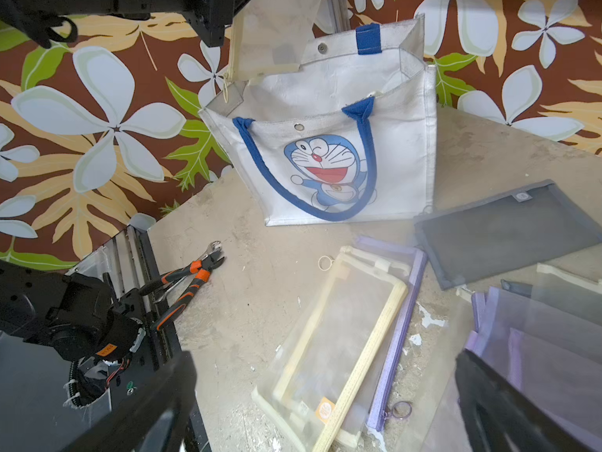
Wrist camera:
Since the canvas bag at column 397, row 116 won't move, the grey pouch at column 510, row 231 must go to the left in the image to meet it.
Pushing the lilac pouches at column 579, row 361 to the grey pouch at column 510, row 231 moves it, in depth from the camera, farther
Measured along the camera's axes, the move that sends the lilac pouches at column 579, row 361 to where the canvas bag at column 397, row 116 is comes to 15.9 cm left, 24.1 cm up and 6.1 cm forward.
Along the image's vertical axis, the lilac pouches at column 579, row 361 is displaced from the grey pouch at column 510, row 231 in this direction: down.
